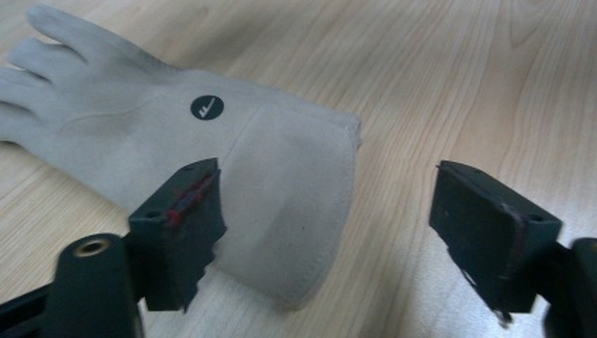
Input: With x growing to the right, is centre_x minus the glove's x greater than zero?
Output: Yes.
Input: If the photo were flipped vertically, which side would the round dark logo be on, right or left?
Output: Left.
